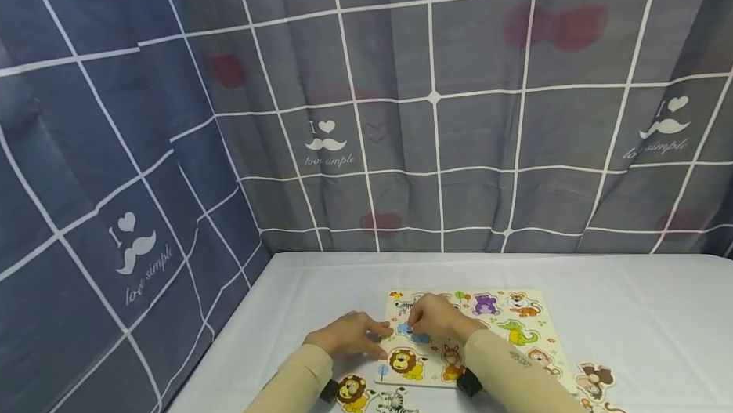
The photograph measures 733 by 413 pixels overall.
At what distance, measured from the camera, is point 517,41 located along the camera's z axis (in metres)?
0.58

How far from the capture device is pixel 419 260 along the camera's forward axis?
0.86 m

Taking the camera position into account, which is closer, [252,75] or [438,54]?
[438,54]

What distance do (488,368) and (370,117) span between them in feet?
1.68

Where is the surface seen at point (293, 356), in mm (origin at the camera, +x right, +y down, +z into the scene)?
(-100, 230, 500)

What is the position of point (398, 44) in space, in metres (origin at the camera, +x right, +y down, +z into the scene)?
(0.054, -0.301, 0.609)

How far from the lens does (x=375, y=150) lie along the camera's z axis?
29.12 inches

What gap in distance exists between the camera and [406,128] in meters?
0.70

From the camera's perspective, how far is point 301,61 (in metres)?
0.67

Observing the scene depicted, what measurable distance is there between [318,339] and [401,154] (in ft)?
1.36

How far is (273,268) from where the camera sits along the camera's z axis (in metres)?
0.89

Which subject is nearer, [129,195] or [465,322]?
[129,195]

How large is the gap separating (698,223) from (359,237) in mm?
693

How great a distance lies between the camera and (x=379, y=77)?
0.65m

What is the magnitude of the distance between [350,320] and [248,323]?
0.26 meters

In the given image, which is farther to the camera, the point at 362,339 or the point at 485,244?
the point at 485,244

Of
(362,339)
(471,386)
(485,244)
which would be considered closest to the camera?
(471,386)

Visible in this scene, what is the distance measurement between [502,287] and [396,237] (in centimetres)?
26.5

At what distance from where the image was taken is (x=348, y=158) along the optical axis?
2.483 ft

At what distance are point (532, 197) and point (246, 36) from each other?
2.093 feet

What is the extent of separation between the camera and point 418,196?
780 mm

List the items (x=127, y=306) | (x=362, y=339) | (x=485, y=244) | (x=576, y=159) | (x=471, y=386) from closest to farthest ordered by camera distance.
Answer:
(x=127, y=306)
(x=471, y=386)
(x=362, y=339)
(x=576, y=159)
(x=485, y=244)

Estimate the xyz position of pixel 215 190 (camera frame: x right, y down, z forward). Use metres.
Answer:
(-0.307, -0.035, 0.740)
